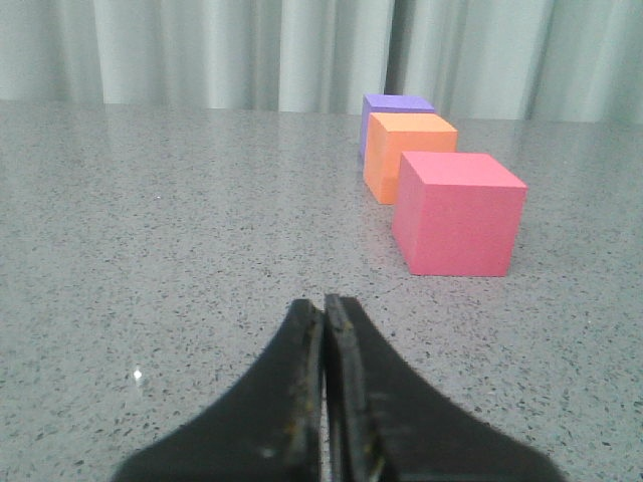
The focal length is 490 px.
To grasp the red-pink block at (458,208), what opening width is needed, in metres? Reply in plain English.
Best guess: 0.080 metres.
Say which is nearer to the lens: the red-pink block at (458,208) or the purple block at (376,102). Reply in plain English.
The red-pink block is closest.
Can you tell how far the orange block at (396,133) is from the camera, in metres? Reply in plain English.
I'd say 0.379 metres.
